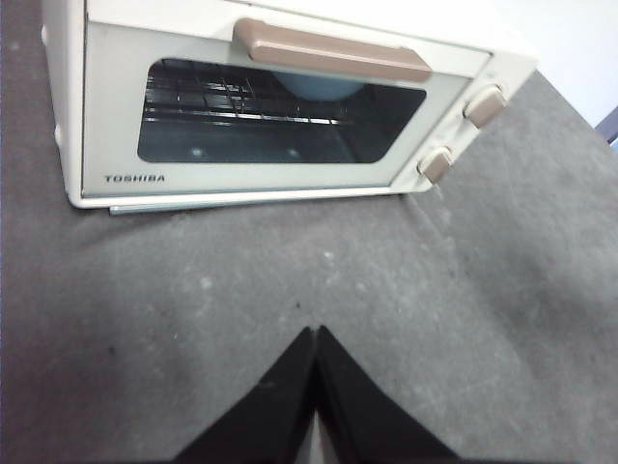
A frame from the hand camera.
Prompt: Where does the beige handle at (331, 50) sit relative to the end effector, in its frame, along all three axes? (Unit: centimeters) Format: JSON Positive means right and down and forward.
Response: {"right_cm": 1, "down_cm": -8, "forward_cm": 17}

